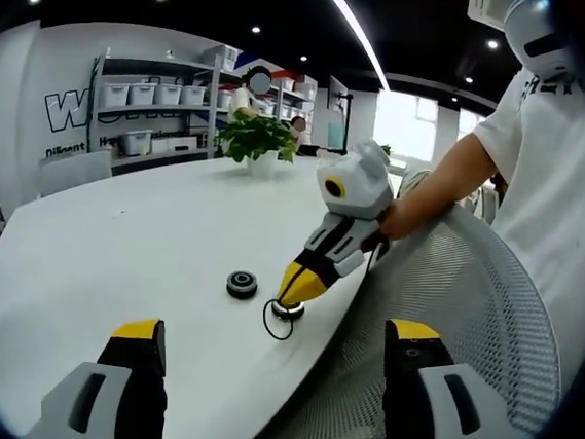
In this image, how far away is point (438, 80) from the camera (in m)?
3.331

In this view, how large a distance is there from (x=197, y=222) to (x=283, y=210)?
240 mm

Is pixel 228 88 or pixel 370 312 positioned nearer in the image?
pixel 370 312

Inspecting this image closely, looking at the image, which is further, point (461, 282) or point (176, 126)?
point (176, 126)

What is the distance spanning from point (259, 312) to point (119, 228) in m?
0.394

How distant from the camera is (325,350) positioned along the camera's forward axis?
220 mm

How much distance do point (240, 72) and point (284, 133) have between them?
3.339m

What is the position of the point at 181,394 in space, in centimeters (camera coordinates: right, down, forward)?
(-10.3, 16.6, 13.6)

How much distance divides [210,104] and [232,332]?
9.001 ft

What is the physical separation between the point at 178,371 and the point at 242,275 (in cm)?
16.4

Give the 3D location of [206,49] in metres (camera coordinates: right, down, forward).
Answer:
(-1.197, -2.445, 2.229)

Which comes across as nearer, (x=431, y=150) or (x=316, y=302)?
(x=316, y=302)

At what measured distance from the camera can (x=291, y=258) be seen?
391 millimetres

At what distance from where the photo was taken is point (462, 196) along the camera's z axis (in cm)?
26.9

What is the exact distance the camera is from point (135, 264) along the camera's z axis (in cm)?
29.5

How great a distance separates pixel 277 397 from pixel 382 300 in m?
0.191

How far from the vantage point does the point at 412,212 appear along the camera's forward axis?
0.885 ft

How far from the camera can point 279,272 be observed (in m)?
0.347

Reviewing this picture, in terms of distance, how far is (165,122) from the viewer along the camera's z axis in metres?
2.366

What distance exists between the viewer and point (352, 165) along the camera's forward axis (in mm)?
215

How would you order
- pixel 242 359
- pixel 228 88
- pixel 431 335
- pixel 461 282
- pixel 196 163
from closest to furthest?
pixel 431 335 → pixel 461 282 → pixel 242 359 → pixel 196 163 → pixel 228 88

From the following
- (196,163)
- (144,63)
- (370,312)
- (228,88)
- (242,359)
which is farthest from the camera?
(228,88)

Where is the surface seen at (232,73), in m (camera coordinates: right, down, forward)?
(-0.797, -2.023, 2.435)
